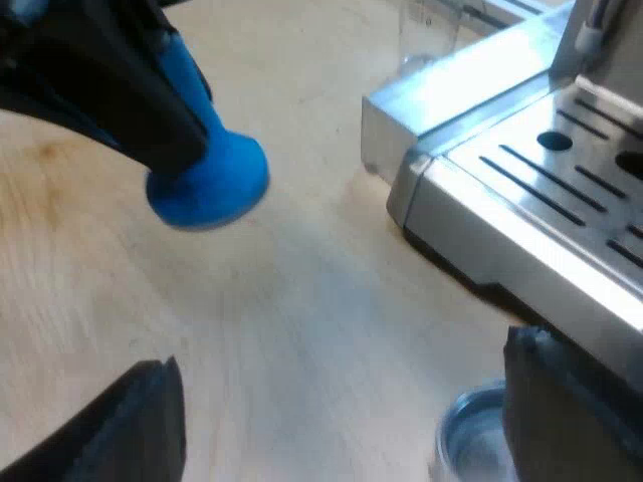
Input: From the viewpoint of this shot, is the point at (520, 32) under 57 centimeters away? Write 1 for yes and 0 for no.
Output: 1
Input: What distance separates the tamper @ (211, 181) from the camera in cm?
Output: 23.3 centimeters
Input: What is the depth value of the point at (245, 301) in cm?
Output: 33.3 centimeters
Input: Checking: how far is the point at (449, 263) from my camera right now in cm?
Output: 32.5 centimeters
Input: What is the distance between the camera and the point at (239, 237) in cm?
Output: 36.6 centimeters
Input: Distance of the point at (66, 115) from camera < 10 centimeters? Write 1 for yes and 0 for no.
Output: 0
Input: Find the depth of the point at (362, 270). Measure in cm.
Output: 34.5 centimeters
